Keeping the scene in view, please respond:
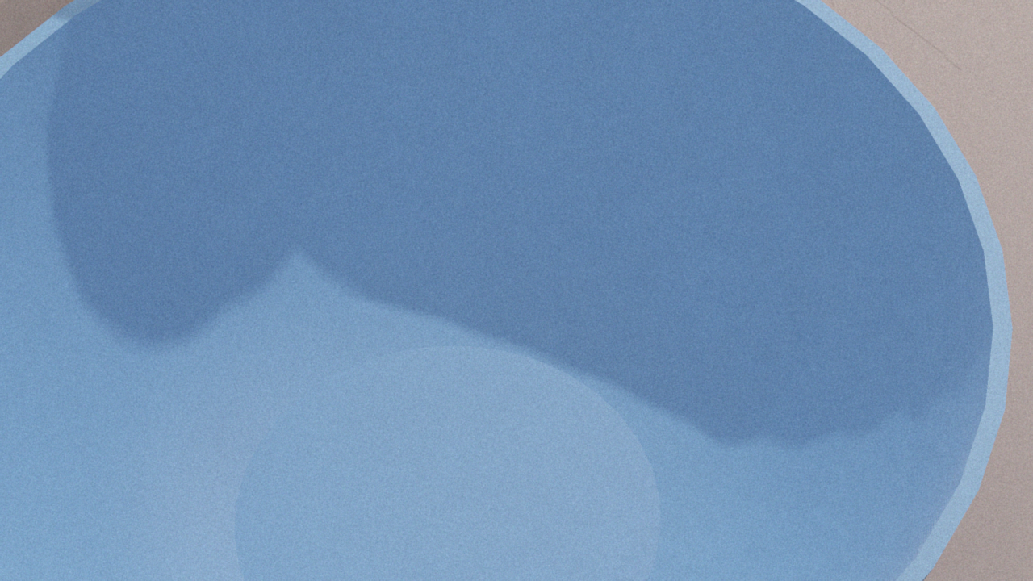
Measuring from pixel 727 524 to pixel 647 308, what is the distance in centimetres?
4.7

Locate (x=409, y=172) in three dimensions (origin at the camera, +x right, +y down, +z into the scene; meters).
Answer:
(-0.020, -0.022, 0.561)

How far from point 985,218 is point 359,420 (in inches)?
4.80

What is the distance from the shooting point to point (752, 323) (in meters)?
0.541

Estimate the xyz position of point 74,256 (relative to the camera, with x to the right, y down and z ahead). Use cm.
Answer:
(-7.7, -0.6, 53.5)

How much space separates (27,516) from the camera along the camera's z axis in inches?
19.98

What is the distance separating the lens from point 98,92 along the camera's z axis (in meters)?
0.534

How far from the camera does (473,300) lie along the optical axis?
56.0 cm

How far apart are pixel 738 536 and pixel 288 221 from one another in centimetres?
10.2

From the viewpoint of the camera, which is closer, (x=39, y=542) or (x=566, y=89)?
(x=39, y=542)

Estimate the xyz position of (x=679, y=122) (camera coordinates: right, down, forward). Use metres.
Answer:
(0.029, -0.030, 0.548)

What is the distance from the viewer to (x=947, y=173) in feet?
1.644

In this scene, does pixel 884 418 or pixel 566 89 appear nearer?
pixel 884 418

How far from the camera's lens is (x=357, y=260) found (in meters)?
0.560

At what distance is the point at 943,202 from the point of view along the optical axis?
0.503 m

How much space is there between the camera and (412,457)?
0.541m

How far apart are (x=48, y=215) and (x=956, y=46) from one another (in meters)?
0.188

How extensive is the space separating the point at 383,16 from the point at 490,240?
0.046m

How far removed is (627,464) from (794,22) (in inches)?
3.27

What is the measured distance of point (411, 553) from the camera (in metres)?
0.529
